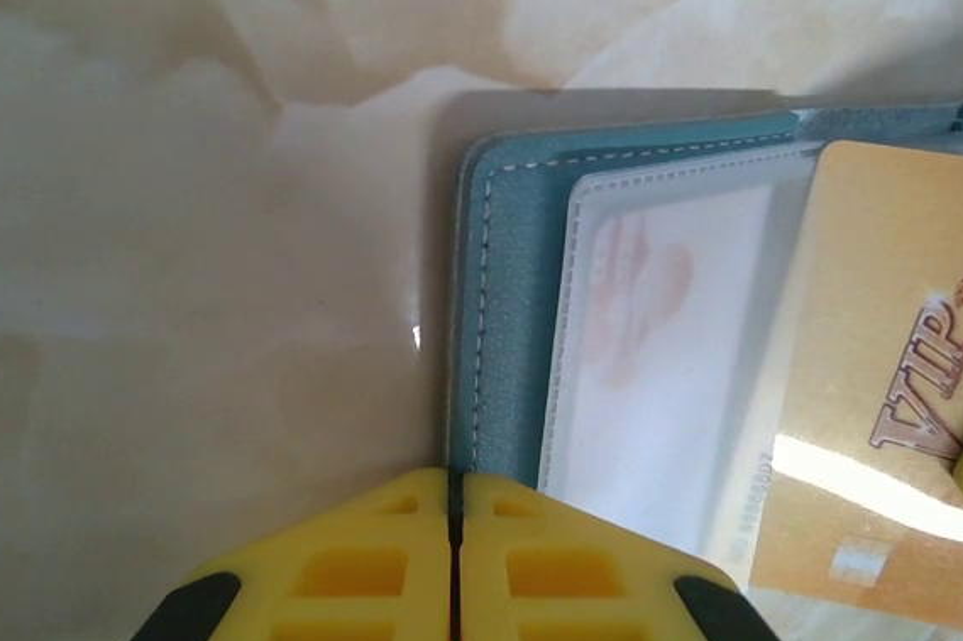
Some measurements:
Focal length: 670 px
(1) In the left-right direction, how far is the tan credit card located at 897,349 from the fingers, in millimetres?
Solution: 75 millimetres right
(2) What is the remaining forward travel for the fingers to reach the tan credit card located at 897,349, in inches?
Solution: 1.0 inches
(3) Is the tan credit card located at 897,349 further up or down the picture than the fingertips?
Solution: up
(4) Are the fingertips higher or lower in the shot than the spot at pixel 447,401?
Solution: lower
